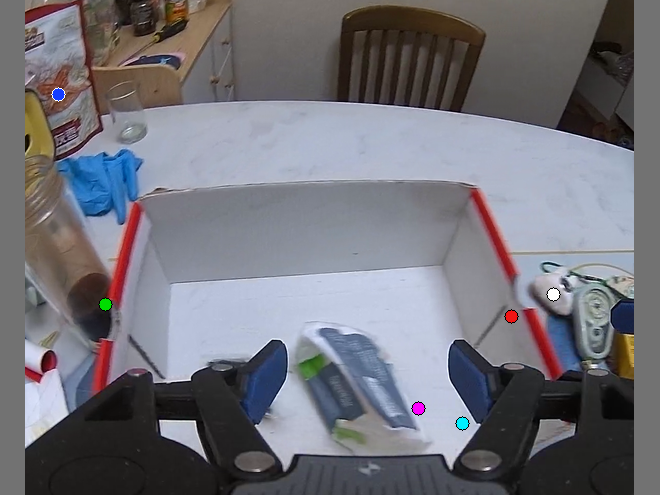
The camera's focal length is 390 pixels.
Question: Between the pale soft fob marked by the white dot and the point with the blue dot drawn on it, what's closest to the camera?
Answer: The pale soft fob marked by the white dot.

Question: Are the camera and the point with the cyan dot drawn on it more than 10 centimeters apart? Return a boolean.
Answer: True

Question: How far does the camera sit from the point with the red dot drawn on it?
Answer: Approx. 25.4 centimeters.

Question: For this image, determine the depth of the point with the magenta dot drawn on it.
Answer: Approx. 28.8 centimeters.

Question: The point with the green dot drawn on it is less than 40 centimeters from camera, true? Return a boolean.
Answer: True

